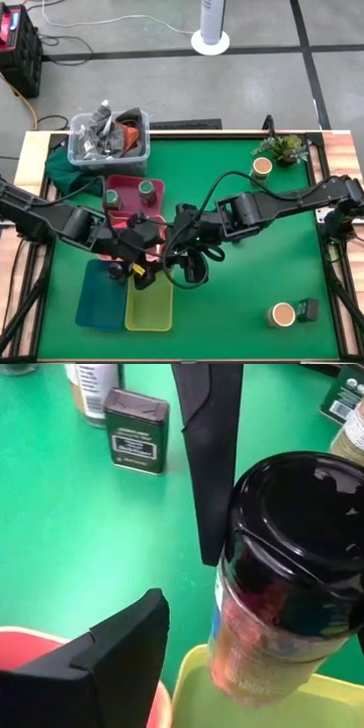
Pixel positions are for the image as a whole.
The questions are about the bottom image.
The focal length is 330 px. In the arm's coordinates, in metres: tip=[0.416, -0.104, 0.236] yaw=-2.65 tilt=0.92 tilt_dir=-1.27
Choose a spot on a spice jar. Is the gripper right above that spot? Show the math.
Spice jar: pixel (319, 556)
Where the gripper would land: (260, 606)
Offset right in the image ≈ -0.005 m (measured parallel to the ground, though from here the point appears right of the landing spot)
Offset up in the image ≈ -0.009 m (measured parallel to the ground, though from here the point appears above the landing spot)
Image right, in the arm's axes = (cos(yaw), sin(yaw)) = (cos(-2.65), sin(-2.65)) = (-0.882, -0.472)
Image up, in the arm's axes = (-sin(yaw), cos(yaw)) = (0.472, -0.882)
Move = offset right · image right + offset up · image up = -0.005 · (-0.882, -0.472) + (-0.009) · (0.472, -0.882) = (0.000, 0.010) m
New position = tip + move = (0.416, -0.104) + (0.000, 0.010) = (0.416, -0.094) m
Length of the move = √(0.000² + 0.010²) = 0.010 m
Lined up (within 0.02 m)? 0.010 < 0.02, so yes
